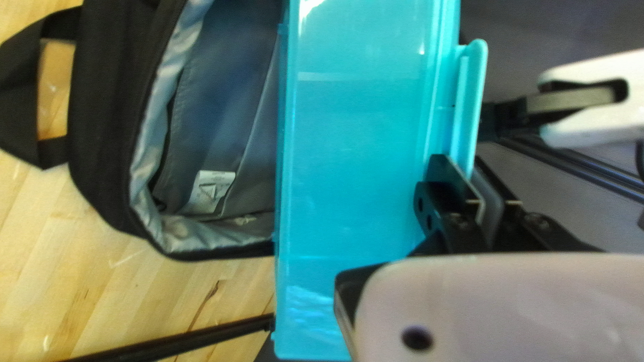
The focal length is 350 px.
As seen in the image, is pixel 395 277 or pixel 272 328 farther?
pixel 272 328

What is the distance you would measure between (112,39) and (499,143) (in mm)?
742

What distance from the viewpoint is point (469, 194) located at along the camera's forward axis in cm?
13.0

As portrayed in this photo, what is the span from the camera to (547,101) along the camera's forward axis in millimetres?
231

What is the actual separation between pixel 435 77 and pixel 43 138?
0.29 metres

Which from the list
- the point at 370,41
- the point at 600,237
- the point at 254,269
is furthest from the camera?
the point at 600,237

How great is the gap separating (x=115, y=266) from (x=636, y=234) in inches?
33.14

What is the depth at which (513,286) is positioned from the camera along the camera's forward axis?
0.08 m

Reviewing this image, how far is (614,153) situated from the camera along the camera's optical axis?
2.163 ft

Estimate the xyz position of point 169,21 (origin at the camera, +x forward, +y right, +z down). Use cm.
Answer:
(23.2, -9.6, -10.2)

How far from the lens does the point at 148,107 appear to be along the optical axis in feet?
0.81

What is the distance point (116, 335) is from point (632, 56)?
1.826 ft

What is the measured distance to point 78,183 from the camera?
30.5cm

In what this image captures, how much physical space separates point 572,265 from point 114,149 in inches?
12.16

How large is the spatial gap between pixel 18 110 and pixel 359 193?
0.856 ft

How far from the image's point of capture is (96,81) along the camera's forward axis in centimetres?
27.8

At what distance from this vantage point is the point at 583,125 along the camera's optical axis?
0.22 meters

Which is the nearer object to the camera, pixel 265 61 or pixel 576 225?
pixel 265 61

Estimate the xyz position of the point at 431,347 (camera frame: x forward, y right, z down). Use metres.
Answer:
(0.067, 0.022, 0.033)

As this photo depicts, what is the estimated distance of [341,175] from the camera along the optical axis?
0.554ft

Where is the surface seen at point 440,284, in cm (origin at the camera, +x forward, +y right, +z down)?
(8.2, 2.9, 2.5)

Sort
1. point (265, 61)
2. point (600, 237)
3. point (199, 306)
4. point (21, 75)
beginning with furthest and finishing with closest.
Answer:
point (600, 237) → point (199, 306) → point (265, 61) → point (21, 75)

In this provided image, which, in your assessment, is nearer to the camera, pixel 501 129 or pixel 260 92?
pixel 501 129
